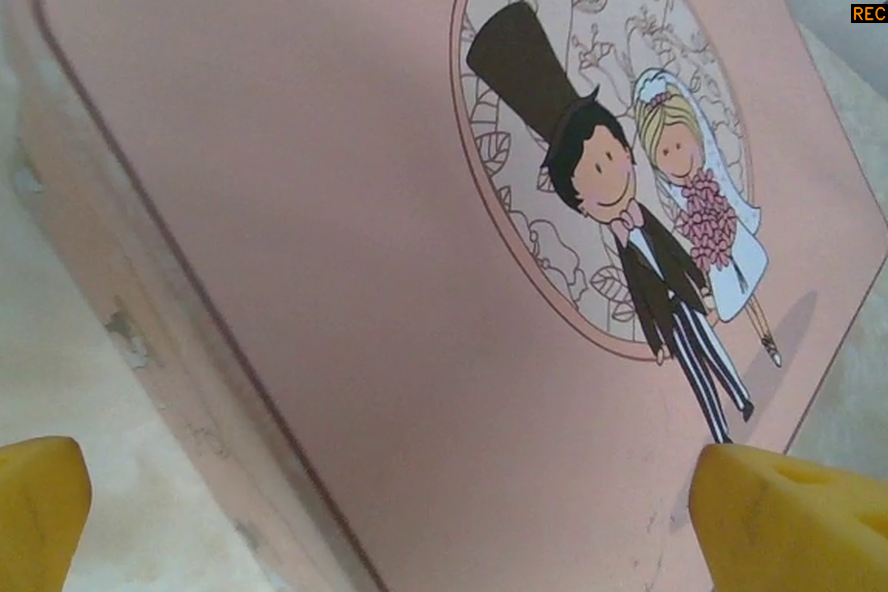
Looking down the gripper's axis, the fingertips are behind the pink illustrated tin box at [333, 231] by 0.024 metres.
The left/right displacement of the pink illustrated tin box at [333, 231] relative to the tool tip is 0.009 metres to the left.
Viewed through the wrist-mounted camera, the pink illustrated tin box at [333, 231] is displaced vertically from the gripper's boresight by 0.030 metres up.
